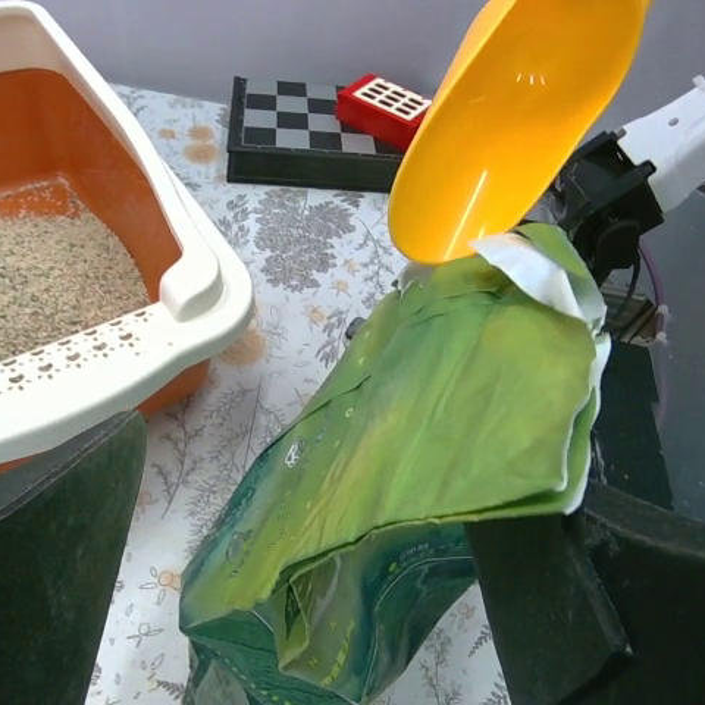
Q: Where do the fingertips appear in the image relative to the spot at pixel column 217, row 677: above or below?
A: above
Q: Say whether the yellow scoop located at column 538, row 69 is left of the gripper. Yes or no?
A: no
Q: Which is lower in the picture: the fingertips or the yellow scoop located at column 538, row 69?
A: the fingertips
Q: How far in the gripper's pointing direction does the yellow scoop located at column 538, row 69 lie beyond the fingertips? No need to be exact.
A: approximately 5 inches
